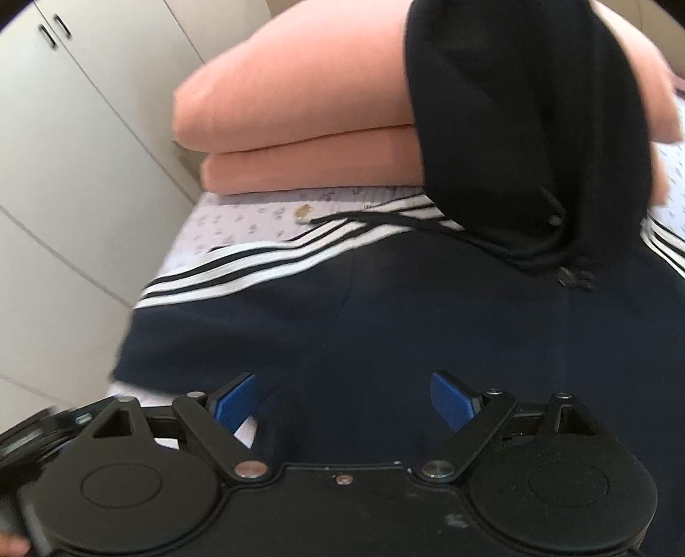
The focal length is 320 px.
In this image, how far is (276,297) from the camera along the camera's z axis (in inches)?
12.33

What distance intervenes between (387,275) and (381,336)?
60 mm

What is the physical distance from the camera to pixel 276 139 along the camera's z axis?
0.32 meters

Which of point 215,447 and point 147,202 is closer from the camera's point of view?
point 215,447

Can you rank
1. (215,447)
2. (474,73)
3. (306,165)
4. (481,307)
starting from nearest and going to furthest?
(215,447) < (474,73) < (481,307) < (306,165)

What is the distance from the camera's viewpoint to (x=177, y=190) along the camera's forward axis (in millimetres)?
1067

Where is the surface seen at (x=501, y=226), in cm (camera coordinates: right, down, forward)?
(13.7, -6.4, 25.7)

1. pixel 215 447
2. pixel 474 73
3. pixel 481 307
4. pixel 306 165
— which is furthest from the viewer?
pixel 306 165

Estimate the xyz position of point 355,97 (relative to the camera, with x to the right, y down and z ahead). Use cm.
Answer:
(0.5, -18.5, 25.4)

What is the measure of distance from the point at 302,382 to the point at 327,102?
0.26 metres

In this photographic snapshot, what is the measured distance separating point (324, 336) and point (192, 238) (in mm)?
281

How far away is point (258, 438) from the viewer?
0.805 ft

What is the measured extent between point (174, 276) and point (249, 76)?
0.27 meters

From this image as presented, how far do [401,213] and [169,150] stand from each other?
3.521 ft

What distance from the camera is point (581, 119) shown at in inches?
6.60

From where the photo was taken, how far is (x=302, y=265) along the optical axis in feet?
1.06

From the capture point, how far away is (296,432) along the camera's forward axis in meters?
0.24

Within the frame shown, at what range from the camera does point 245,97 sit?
29.0 centimetres

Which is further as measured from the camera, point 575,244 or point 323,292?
point 323,292

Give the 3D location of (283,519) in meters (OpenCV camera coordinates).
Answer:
(-0.011, 0.037, 0.043)

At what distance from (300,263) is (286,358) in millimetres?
103

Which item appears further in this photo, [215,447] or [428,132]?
[428,132]

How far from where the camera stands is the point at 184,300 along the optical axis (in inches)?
14.01
